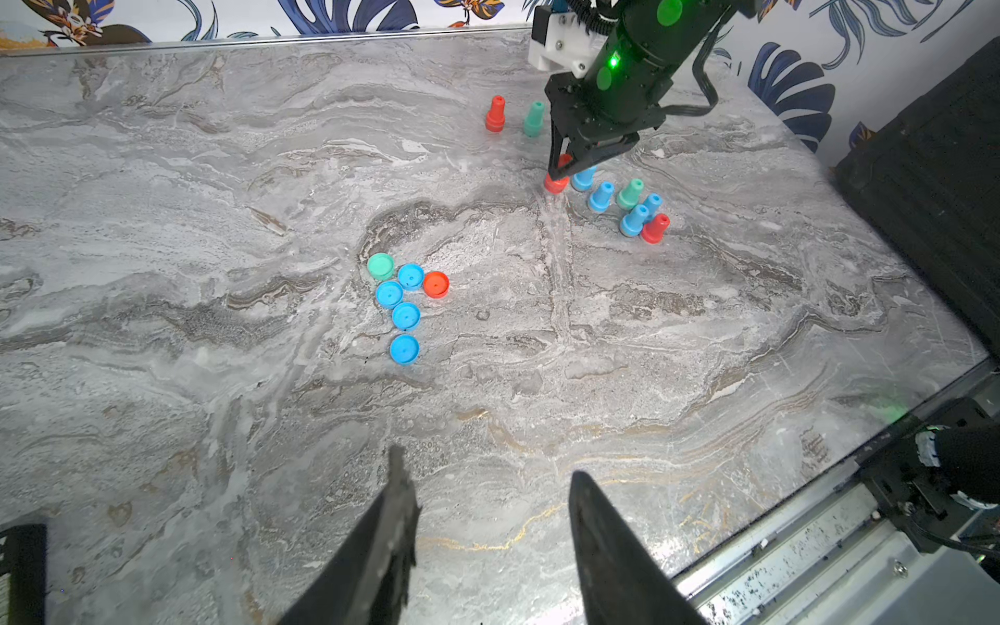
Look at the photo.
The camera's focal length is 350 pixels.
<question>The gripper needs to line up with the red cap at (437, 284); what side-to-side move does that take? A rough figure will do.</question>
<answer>The left/right displacement of the red cap at (437, 284) relative to the tool tip is 0.06 metres to the left.</answer>
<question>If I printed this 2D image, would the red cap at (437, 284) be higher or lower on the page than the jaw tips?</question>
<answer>The red cap at (437, 284) is higher in the 2D image.</answer>
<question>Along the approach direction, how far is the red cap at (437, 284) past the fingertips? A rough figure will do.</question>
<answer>Looking down the gripper's axis, the fingertips are behind the red cap at (437, 284) by 0.26 metres.</answer>
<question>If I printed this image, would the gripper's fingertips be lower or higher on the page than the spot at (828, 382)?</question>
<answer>The gripper's fingertips are lower in the image.</answer>
